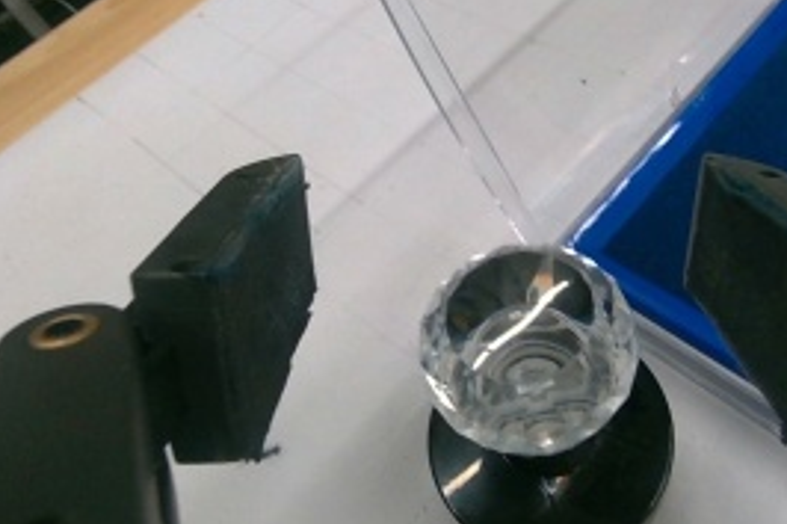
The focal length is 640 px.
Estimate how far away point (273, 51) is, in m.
0.264
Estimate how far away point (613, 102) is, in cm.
21.4
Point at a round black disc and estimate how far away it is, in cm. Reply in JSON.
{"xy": [551, 510], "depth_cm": 12.8}
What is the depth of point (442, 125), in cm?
22.4
